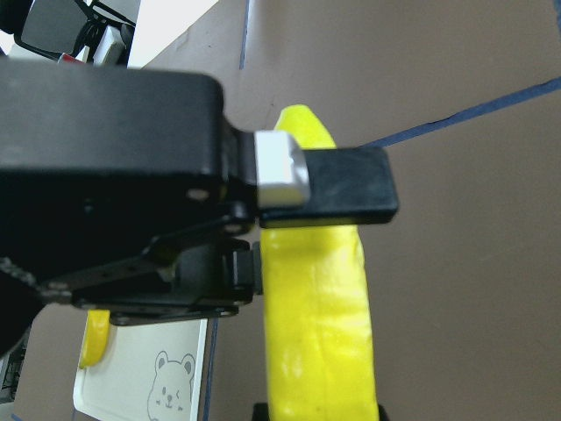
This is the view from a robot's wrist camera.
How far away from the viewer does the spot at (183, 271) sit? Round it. That's 15 cm.
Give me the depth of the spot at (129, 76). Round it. It's 8 cm away.
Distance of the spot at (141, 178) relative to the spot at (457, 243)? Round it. Roughly 29 cm.
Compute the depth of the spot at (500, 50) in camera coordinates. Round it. Looks like 33 cm.
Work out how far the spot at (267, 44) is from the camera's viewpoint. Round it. 58 cm.
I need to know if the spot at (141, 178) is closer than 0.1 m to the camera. Yep.
